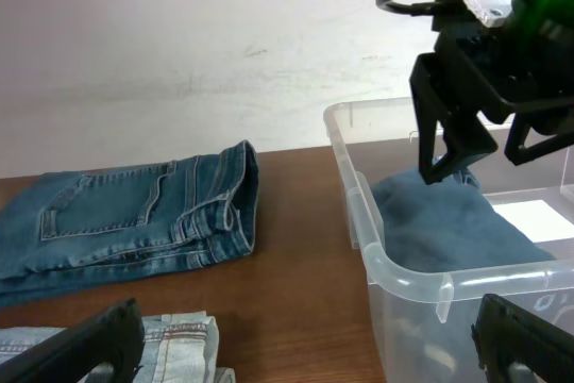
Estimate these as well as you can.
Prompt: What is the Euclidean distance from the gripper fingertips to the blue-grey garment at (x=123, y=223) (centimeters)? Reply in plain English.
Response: About 36.1 cm straight-line.

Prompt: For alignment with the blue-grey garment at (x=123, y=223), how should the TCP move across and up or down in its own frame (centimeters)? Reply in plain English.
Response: Shift 21.3 cm left and 13.0 cm down.

